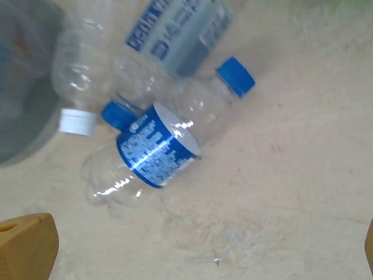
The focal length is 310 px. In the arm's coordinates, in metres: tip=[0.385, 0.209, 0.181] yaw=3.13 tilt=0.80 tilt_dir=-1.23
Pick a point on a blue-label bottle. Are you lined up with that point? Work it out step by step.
Blue-label bottle: at (155, 145)
Where the gripper would land if lowered straight down: (282, 212)
Error right in the picture ≈ -0.079 m
Error up in the picture ≈ 0.047 m
Picture right, in the arm's axes = (cos(yaw), sin(yaw)) = (cos(3.13), sin(3.13)) = (-1.000, 0.012)
Picture up, in the arm's axes = (-sin(yaw), cos(yaw)) = (-0.012, -1.000)
Move = error right × picture right + error up × picture up = -0.079 × (-1.000, 0.012) + 0.047 × (-0.012, -1.000) = (0.078, -0.048) m
Target = tip + move = (0.385, 0.209) + (0.078, -0.048) = (0.463, 0.161) m
Length of the move = √(0.078² + (-0.048)²) = 0.092 m
Lined up (within 0.02 m)? 0.092 ≥ 0.02, so no
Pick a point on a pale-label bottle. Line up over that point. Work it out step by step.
Pale-label bottle: at (187, 24)
Where the gripper would land if lowered straight down: (282, 212)
Error right in the picture ≈ -0.057 m
Error up in the picture ≈ 0.142 m
Picture right, in the arm's axes = (cos(yaw), sin(yaw)) = (cos(3.13), sin(3.13)) = (-1.000, 0.012)
Picture up, in the arm's axes = (-sin(yaw), cos(yaw)) = (-0.012, -1.000)
Move = error right × picture right + error up × picture up = -0.057 × (-1.000, 0.012) + 0.142 × (-0.012, -1.000) = (0.055, -0.143) m
Target = tip + move = (0.385, 0.209) + (0.055, -0.143) = (0.440, 0.066) m
Length of the move = √(0.055² + (-0.143)²) = 0.153 m
Lined up to begin with (within 0.02 m)? 0.153 ≥ 0.02, so no
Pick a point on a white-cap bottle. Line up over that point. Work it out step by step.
White-cap bottle: at (77, 79)
Where the gripper would land if lowered straight down: (282, 212)
Error right in the picture ≈ -0.166 m
Error up in the picture ≈ 0.114 m
Picture right, in the arm's axes = (cos(yaw), sin(yaw)) = (cos(3.13), sin(3.13)) = (-1.000, 0.012)
Picture up, in the arm's axes = (-sin(yaw), cos(yaw)) = (-0.012, -1.000)
Move = error right × picture right + error up × picture up = -0.166 × (-1.000, 0.012) + 0.114 × (-0.012, -1.000) = (0.165, -0.116) m
Target = tip + move = (0.385, 0.209) + (0.165, -0.116) = (0.550, 0.093) m
Length of the move = √(0.165² + (-0.116)²) = 0.202 m
Lined up to begin with (within 0.02 m)? 0.202 ≥ 0.02, so no
